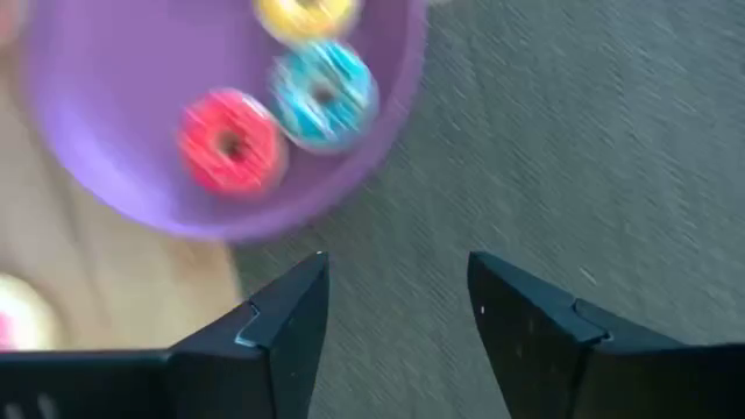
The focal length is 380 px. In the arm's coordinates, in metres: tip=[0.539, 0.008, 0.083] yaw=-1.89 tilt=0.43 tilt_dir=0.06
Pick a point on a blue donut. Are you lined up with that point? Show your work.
Blue donut: at (324, 87)
Where the gripper would land: (421, 253)
Error right in the picture ≈ -0.042 m
Error up in the picture ≈ 0.077 m
Picture right, in the arm's axes = (cos(yaw), sin(yaw)) = (cos(-1.89), sin(-1.89)) = (-0.314, -0.949)
Picture up, in the arm's axes = (-sin(yaw), cos(yaw)) = (0.949, -0.314)
Move = error right · picture right + error up · picture up = -0.042 · (-0.314, -0.949) + 0.077 · (0.949, -0.314) = (0.086, 0.016) m
New position = tip + move = (0.539, 0.008) + (0.086, 0.016) = (0.625, 0.024) m
Length of the move = √(0.086² + 0.016²) = 0.087 m
Lined up (within 0.02 m)? 0.087 ≥ 0.02, so no
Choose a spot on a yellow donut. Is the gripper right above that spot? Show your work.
Yellow donut: at (300, 21)
Where the gripper would land: (421, 253)
Error right in the picture ≈ -0.054 m
Error up in the picture ≈ 0.111 m
Picture right, in the arm's axes = (cos(yaw), sin(yaw)) = (cos(-1.89), sin(-1.89)) = (-0.314, -0.949)
Picture up, in the arm's axes = (-sin(yaw), cos(yaw)) = (0.949, -0.314)
Move = error right · picture right + error up · picture up = -0.054 · (-0.314, -0.949) + 0.111 · (0.949, -0.314) = (0.122, 0.016) m
New position = tip + move = (0.539, 0.008) + (0.122, 0.016) = (0.661, 0.024) m
Length of the move = √(0.122² + 0.016²) = 0.123 m
Lined up (within 0.02 m)? 0.123 ≥ 0.02, so no
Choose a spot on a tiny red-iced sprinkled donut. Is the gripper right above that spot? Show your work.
Tiny red-iced sprinkled donut: at (234, 147)
Where the gripper would land: (421, 253)
Error right in the picture ≈ -0.084 m
Error up in the picture ≈ 0.050 m
Picture right, in the arm's axes = (cos(yaw), sin(yaw)) = (cos(-1.89), sin(-1.89)) = (-0.314, -0.949)
Picture up, in the arm's axes = (-sin(yaw), cos(yaw)) = (0.949, -0.314)
Move = error right · picture right + error up · picture up = -0.084 · (-0.314, -0.949) + 0.050 · (0.949, -0.314) = (0.074, 0.064) m
New position = tip + move = (0.539, 0.008) + (0.074, 0.064) = (0.613, 0.072) m
Length of the move = √(0.074² + 0.064²) = 0.098 m
Lined up (within 0.02 m)? 0.098 ≥ 0.02, so no
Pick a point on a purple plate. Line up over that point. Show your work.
Purple plate: at (128, 57)
Where the gripper would land: (421, 253)
Error right in the picture ≈ -0.152 m
Error up in the picture ≈ 0.102 m
Picture right, in the arm's axes = (cos(yaw), sin(yaw)) = (cos(-1.89), sin(-1.89)) = (-0.314, -0.949)
Picture up, in the arm's axes = (-sin(yaw), cos(yaw)) = (0.949, -0.314)
Move = error right · picture right + error up · picture up = -0.152 · (-0.314, -0.949) + 0.102 · (0.949, -0.314) = (0.145, 0.112) m
New position = tip + move = (0.539, 0.008) + (0.145, 0.112) = (0.684, 0.120) m
Length of the move = √(0.145² + 0.112²) = 0.183 m
Lined up already (within 0.02 m)? 0.183 ≥ 0.02, so no
